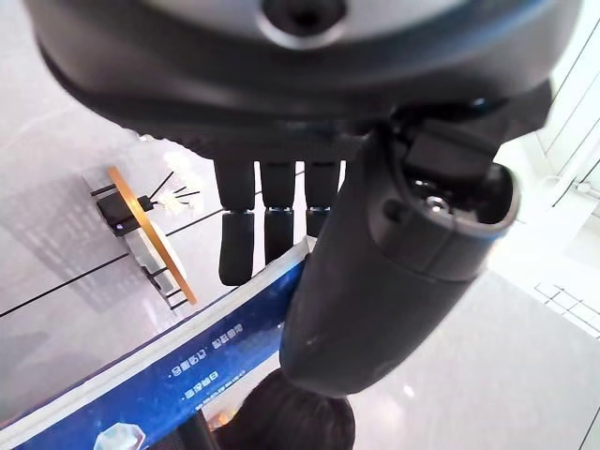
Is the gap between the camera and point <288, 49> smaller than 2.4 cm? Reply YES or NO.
NO

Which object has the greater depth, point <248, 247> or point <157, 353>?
point <248, 247>

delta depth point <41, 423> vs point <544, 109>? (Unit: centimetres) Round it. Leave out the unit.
4

